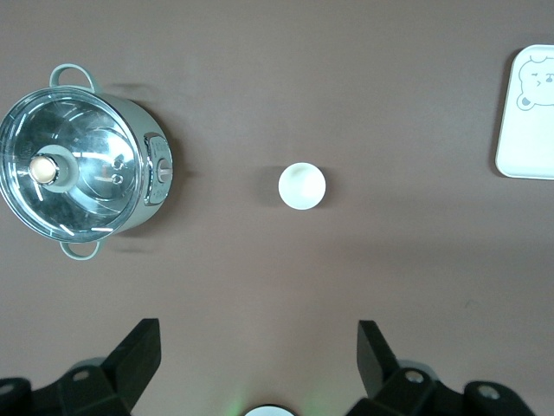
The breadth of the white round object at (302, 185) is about three inches.
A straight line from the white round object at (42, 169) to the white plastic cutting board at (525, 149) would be thirty-one inches long.
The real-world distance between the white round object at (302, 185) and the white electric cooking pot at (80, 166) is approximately fifteen inches.
